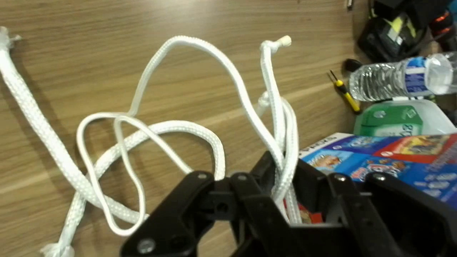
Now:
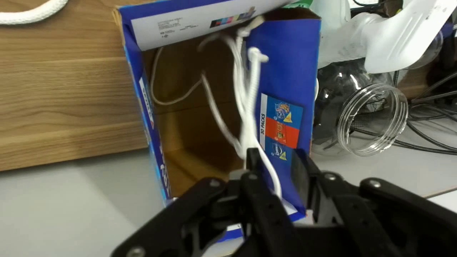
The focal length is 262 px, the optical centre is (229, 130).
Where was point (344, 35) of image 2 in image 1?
out of view
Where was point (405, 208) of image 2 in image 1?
on the gripper
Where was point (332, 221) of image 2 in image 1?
on the gripper
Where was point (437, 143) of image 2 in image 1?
out of view
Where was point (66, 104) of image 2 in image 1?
out of view
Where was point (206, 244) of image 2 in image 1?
on the gripper
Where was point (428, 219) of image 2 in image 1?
on the gripper
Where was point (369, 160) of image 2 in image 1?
out of view
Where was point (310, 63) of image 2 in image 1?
out of view
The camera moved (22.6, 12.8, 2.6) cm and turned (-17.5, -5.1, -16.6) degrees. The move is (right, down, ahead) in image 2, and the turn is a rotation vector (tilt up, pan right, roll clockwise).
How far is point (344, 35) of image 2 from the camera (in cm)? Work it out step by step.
Same point in image 1: out of view, so can't triangulate
Estimated depth ≈ 29.5 cm
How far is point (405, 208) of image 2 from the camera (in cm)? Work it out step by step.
Same point in image 1: it moves with the camera, so can't triangulate
Estimated depth ≈ 10.5 cm
